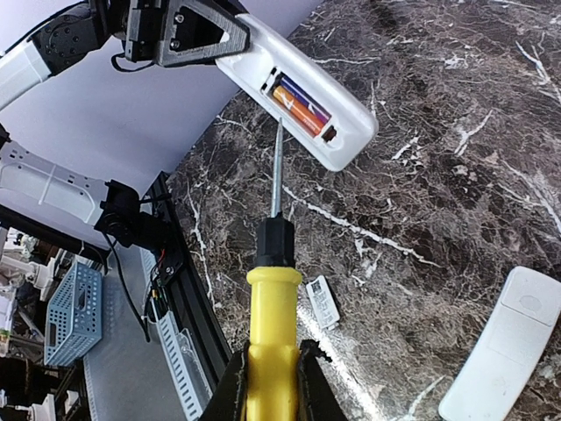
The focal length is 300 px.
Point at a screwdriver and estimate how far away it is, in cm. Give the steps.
Location: (273, 280)
Edges: (252, 269), (295, 270)
Size in pixels = sqrt((295 - 252)**2 + (270 - 269)**2) = 43 px
Actual size ~ 1.4 cm
Distance from the camera = focal length * actual size / size in pixels = 300 * 1.4 / 43 = 9.8 cm
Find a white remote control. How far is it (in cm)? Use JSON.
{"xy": [495, 373], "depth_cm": 15.7}
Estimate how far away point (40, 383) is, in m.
1.758
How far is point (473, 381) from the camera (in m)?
0.165
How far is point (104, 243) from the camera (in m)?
0.720
